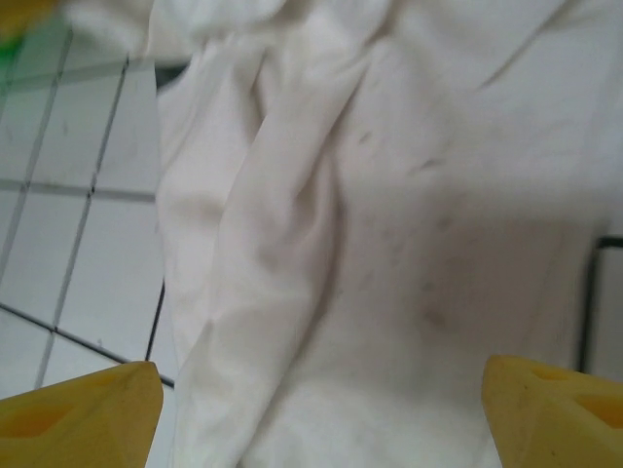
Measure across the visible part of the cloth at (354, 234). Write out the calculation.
Actual size ≈ 20.5 cm
Edges: (163, 234), (594, 234)
Size in the image = 594 − 163 = 431 px
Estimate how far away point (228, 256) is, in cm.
19.1
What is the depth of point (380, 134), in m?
0.171
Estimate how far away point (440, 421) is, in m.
0.136
